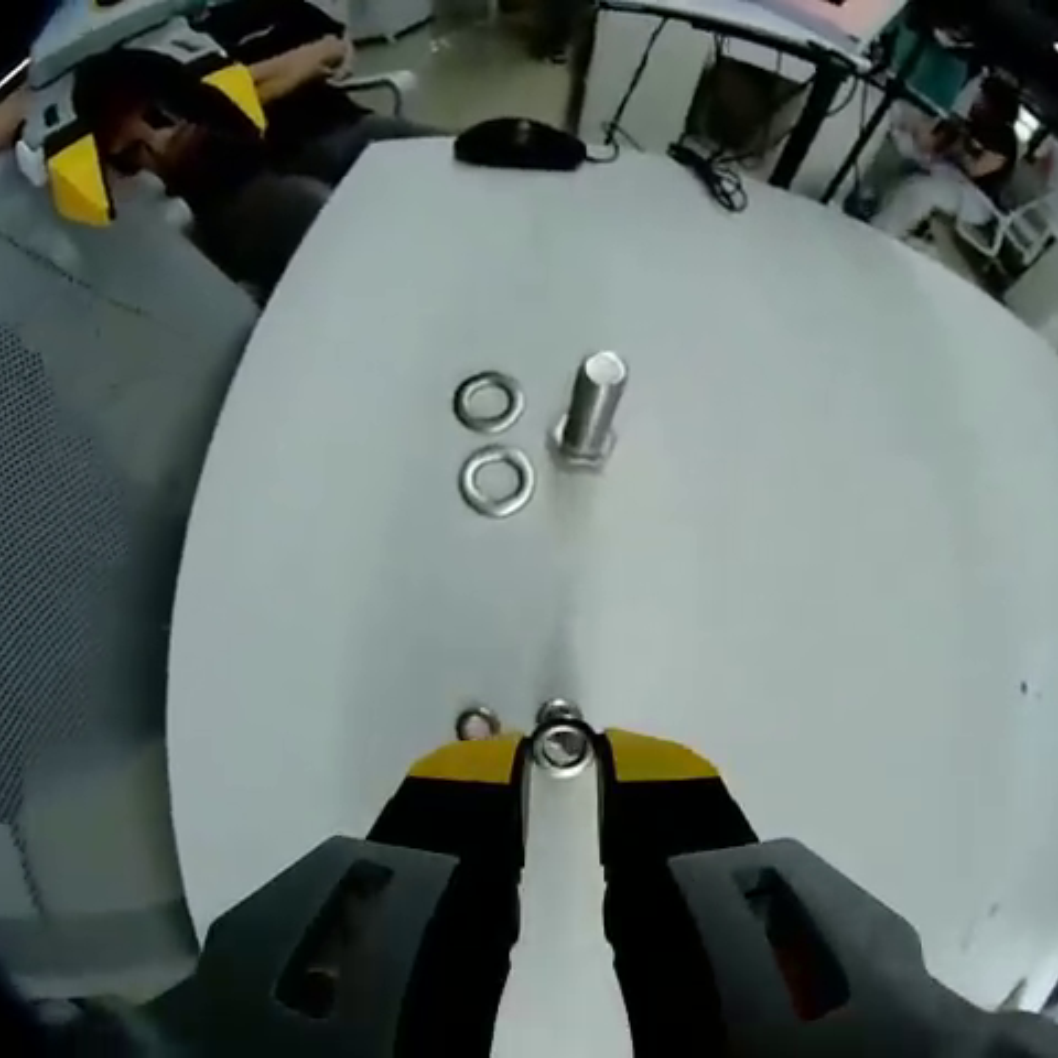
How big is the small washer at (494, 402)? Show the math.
Actual size ≈ 3.6 cm
Edge pixels: (455, 402), (523, 402)
Size in the image = 523 - 455 = 68 px
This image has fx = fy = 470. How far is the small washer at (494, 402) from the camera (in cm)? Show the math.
Depth = focal length × actual size / size in the image = 470 × 3.6 / 68 = 24.9 cm
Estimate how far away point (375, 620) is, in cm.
20.0
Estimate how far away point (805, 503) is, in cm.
23.7
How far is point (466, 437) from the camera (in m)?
0.230
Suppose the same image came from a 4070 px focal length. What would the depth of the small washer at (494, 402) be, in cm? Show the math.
Depth = focal length × actual size / size in the image = 4070 × 3.6 / 68 = 215.5 cm
